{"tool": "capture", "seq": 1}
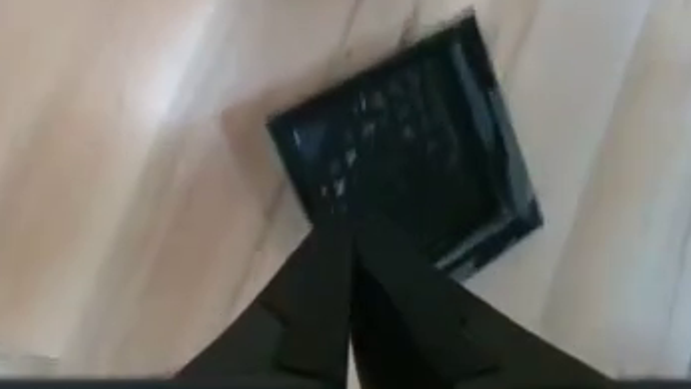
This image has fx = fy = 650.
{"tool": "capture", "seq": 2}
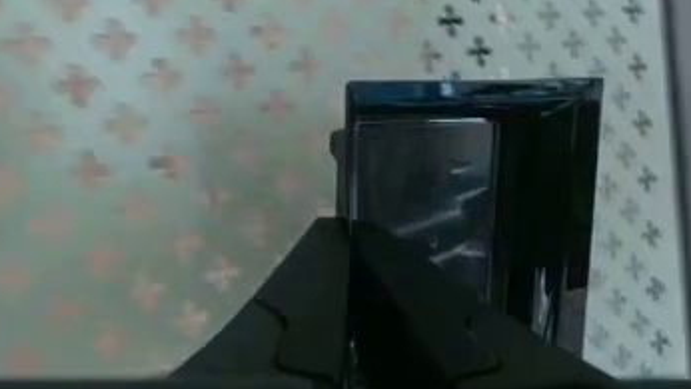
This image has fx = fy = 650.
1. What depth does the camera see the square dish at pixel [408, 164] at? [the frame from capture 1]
171 millimeters
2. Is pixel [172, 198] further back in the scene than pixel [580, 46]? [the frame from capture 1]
No
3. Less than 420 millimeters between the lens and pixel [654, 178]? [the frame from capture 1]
Yes
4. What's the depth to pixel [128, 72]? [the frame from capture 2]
244 millimeters
